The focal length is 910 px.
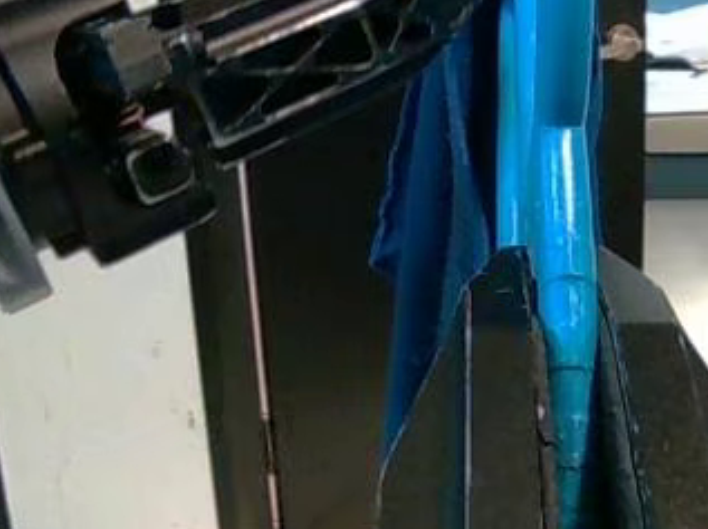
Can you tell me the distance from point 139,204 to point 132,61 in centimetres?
3.0

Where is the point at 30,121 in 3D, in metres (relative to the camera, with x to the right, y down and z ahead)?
(-0.061, -0.028, 0.177)

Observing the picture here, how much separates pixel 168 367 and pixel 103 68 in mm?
1103

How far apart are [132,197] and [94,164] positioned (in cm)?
1.0

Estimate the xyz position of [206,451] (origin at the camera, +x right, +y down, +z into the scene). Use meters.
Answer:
(-0.192, 0.246, 1.279)

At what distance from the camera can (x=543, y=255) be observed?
0.280 feet

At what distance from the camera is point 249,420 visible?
1304mm

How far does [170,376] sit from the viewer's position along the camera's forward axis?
1.25m

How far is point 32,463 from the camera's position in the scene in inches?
53.08

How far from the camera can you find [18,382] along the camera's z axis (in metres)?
1.31

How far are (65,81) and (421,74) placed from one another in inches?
2.72

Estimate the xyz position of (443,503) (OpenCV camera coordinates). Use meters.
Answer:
(0.007, 0.018, 0.070)

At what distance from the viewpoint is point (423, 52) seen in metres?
0.17

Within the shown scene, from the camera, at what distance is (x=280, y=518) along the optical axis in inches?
55.23

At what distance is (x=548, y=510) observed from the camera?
0.225 feet

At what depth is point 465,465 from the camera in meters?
0.07
